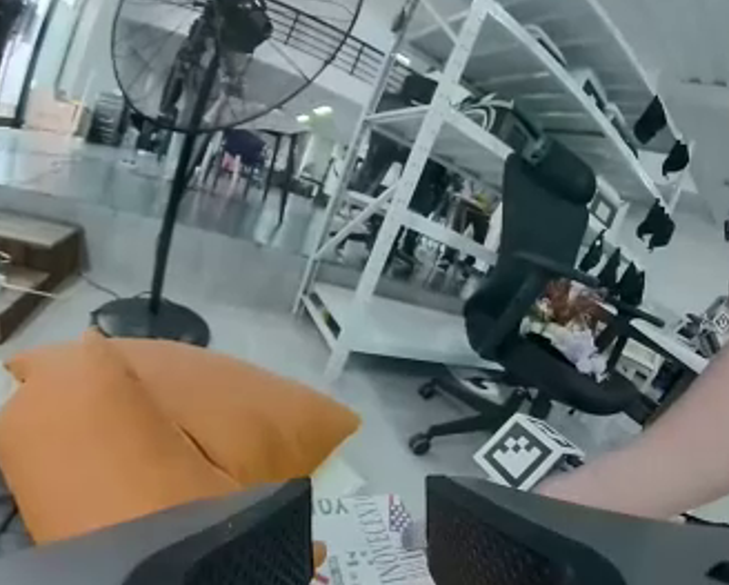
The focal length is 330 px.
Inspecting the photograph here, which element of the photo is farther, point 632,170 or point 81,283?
point 632,170

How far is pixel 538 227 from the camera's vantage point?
44.50 inches

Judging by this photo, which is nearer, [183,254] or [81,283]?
[81,283]

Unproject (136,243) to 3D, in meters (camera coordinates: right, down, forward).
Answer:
(-0.995, -0.224, 1.316)

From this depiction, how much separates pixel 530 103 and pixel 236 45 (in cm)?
135.7

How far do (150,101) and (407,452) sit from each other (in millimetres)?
1299

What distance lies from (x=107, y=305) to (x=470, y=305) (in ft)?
4.187

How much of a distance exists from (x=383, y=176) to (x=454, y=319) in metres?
0.962

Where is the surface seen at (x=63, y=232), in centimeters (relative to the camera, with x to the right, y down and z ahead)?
(-115.9, -24.7, 104.7)

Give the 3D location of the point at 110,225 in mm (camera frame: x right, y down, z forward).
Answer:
(-1091, -298, 1247)

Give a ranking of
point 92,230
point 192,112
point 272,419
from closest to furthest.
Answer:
1. point 272,419
2. point 192,112
3. point 92,230

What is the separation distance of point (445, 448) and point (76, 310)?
1.383 m

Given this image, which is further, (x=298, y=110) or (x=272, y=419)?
(x=298, y=110)

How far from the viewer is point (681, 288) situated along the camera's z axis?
4.109 m

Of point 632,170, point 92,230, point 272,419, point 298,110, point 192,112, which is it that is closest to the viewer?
point 272,419

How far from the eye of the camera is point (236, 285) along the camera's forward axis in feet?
5.095

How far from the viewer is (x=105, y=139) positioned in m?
4.432

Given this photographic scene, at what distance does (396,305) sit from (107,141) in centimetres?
567.4

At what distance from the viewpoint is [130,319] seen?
99.9 centimetres

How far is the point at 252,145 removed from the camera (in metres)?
3.137

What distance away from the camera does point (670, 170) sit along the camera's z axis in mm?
1563

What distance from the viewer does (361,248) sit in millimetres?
2113

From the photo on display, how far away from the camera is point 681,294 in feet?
13.444
